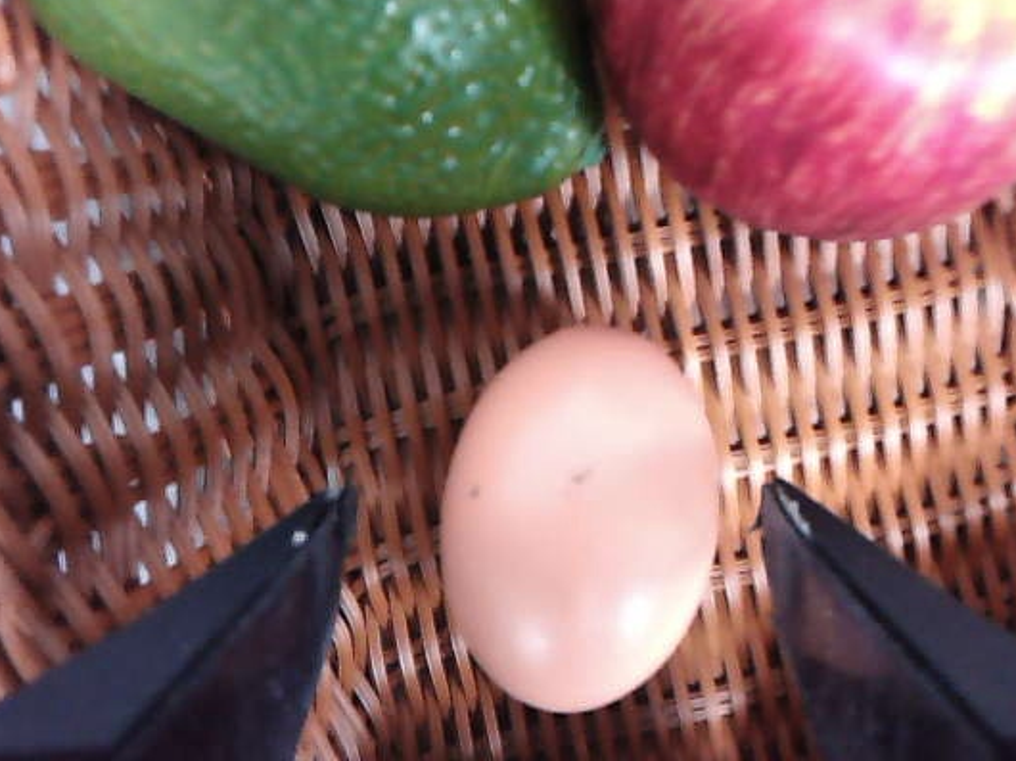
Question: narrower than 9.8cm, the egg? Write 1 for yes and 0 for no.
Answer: 1

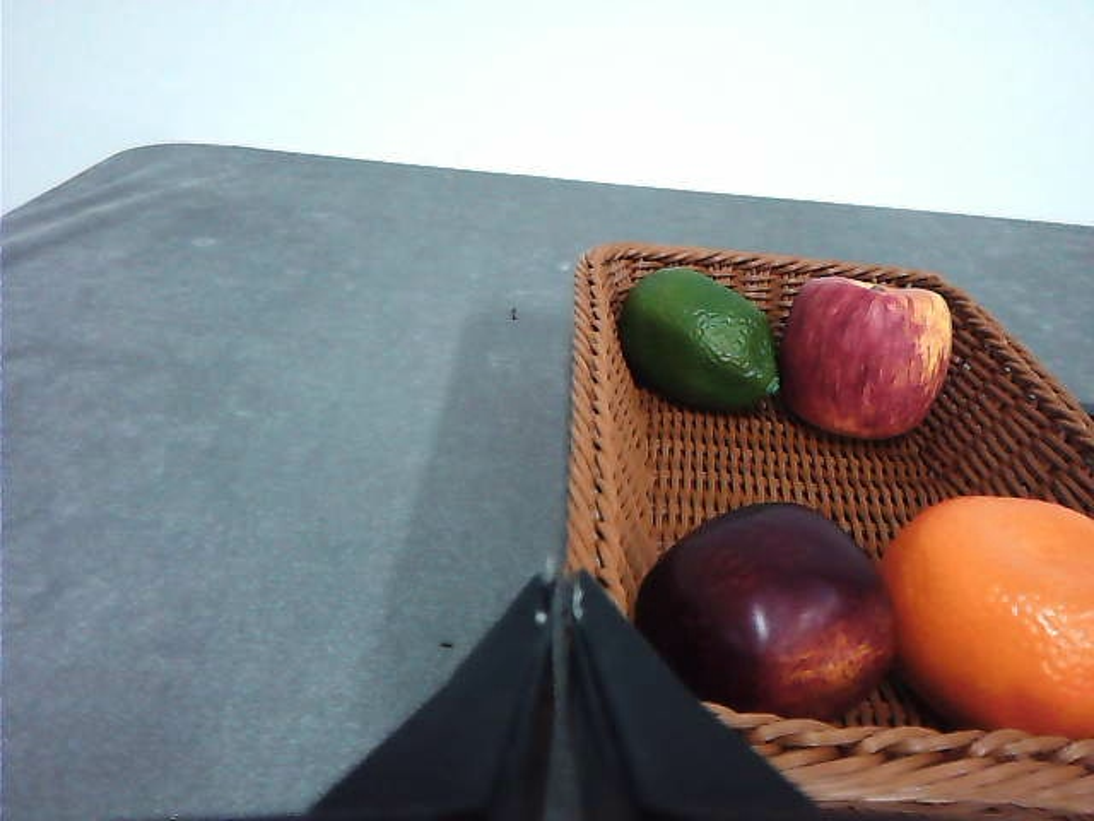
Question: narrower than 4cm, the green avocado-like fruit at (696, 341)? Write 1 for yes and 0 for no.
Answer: 0

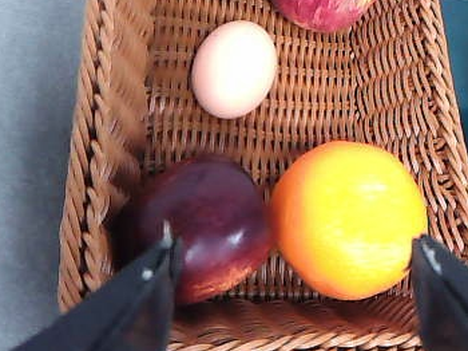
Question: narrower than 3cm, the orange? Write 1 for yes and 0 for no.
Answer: 0

